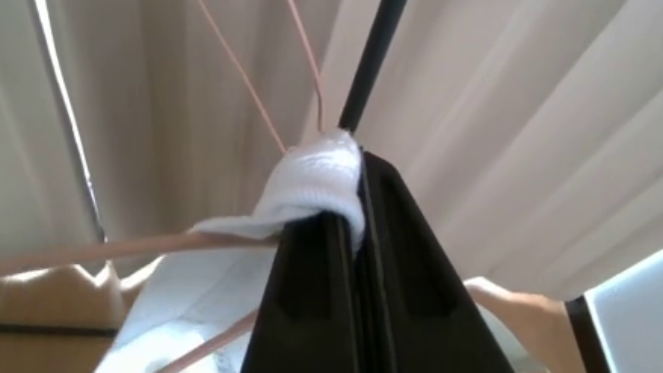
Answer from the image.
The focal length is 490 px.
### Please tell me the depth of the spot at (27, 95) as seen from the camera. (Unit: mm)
roughly 801 mm

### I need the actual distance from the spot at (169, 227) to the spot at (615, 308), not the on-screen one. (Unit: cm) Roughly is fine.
roughly 130 cm

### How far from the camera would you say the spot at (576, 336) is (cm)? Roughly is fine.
roughly 163 cm

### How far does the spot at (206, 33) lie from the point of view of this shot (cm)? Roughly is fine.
roughly 71 cm

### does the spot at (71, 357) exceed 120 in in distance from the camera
nope

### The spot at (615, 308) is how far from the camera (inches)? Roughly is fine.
roughly 59 in

